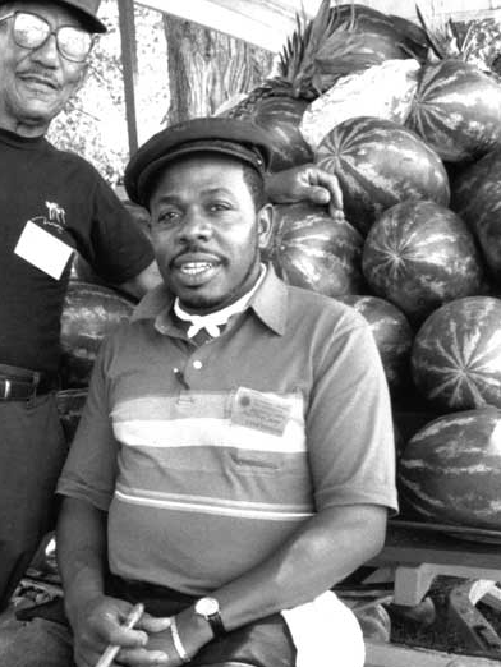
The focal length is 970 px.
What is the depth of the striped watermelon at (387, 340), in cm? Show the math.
Edge pixels: (349, 296), (397, 388)
Actual size ≈ 32.0 cm
Apparent size = √((397 − 349)² + (388 − 296)²) = 104 px
Depth = focal length × actual size ÷ apparent size = 970 × 32.0 ÷ 104 = 298.5 cm
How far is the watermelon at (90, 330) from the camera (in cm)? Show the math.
Edge pixels: (122, 295), (66, 384)
Actual size ≈ 35.9 cm
Apparent size = √((122 − 66)² + (384 − 295)²) = 105 px
Depth = focal length × actual size ÷ apparent size = 970 × 35.9 ÷ 105 = 331.6 cm
